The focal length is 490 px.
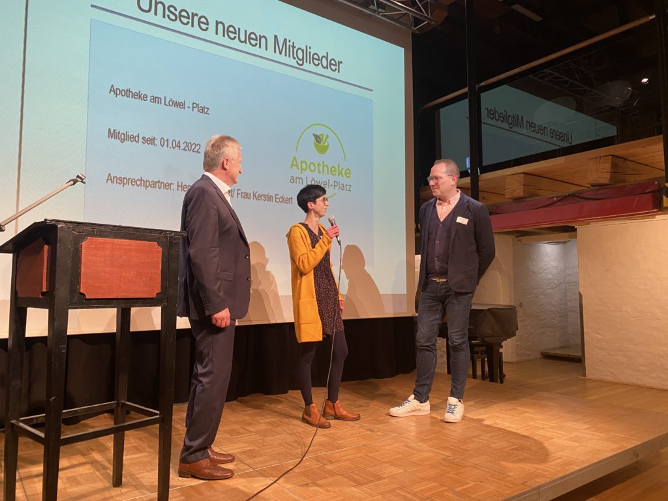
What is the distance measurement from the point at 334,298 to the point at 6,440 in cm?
165

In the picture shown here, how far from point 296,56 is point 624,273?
424 cm

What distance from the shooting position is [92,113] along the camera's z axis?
2.73 m

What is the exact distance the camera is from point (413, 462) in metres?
2.09

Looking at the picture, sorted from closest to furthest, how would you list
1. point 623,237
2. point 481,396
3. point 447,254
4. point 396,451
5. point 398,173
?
1. point 396,451
2. point 447,254
3. point 481,396
4. point 398,173
5. point 623,237

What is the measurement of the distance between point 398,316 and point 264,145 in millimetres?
1746

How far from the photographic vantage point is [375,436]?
96.4 inches

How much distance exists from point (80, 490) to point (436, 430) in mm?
1645

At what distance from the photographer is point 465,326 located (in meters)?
2.76

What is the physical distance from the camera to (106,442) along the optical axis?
239 cm

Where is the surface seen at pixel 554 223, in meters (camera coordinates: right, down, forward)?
(2.45, -0.30, 5.46)

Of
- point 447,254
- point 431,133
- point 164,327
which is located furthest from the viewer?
point 431,133

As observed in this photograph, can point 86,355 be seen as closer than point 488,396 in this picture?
Yes

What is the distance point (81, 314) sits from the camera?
273cm

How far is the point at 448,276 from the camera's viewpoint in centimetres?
275

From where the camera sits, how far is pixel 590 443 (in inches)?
94.3

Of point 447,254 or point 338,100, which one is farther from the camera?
point 338,100

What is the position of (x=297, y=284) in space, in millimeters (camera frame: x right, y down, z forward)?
(-199, 181, 2656)

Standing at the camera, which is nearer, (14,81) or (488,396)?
(14,81)

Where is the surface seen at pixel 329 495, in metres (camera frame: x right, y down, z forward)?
(-0.02, 0.87, 1.74)

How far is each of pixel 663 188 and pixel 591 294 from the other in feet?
5.20

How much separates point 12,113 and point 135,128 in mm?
597

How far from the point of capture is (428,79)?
7.18m
